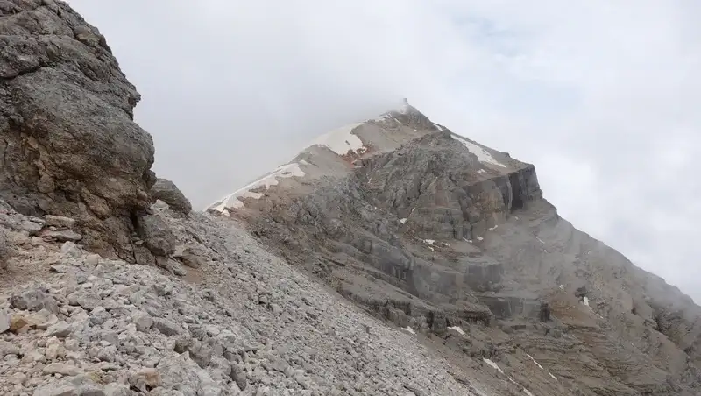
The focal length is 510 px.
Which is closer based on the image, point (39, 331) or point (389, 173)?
point (39, 331)

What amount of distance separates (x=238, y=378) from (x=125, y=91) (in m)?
12.8

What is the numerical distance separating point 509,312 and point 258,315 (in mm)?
46097

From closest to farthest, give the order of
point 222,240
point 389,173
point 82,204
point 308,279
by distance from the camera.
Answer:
point 82,204
point 222,240
point 308,279
point 389,173

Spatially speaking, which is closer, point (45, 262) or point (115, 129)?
point (45, 262)

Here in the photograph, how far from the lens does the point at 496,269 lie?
6359cm

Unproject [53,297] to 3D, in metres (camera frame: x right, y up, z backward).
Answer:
(-6.33, -2.12, -10.95)

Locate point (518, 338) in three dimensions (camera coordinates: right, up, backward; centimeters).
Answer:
(1808, -1516, -5531)

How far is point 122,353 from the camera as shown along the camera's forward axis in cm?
1011

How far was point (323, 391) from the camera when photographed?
1594 centimetres

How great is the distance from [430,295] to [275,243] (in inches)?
760

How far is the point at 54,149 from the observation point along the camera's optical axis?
16438mm

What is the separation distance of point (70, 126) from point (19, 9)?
5.26 metres

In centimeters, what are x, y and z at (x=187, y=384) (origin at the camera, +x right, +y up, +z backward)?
(-324, -372, -1024)

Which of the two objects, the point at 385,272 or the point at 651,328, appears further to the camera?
the point at 651,328

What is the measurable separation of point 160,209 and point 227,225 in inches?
432

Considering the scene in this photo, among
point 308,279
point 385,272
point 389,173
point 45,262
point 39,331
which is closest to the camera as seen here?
point 39,331

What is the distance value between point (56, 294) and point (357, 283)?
109 ft

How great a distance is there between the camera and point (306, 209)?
48500mm

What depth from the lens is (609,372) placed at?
58562mm

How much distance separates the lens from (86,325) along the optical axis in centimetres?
1028

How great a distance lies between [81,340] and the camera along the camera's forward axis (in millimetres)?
9891

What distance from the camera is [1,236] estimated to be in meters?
12.2
